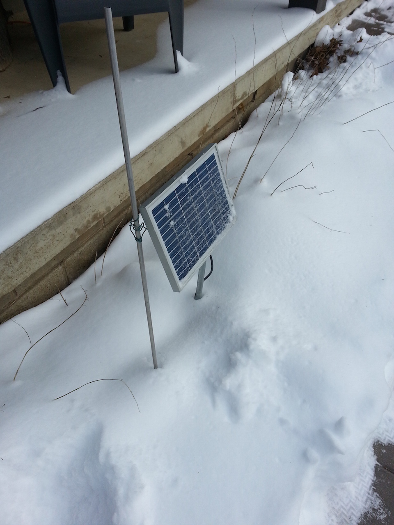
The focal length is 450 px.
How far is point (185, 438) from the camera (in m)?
1.302
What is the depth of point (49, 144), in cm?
169.4
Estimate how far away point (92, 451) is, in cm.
125.4
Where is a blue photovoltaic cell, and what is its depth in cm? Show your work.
Position in the image: (193, 216)
Edge pixels: (178, 278), (214, 154)
Apparent span = sqrt((214 - 178)**2 + (278 - 154)**2) = 129 px
True span ~ 36.6 cm
Distance = focal length * true span / apparent span = 450 * 36.6 / 129 = 127.7 cm
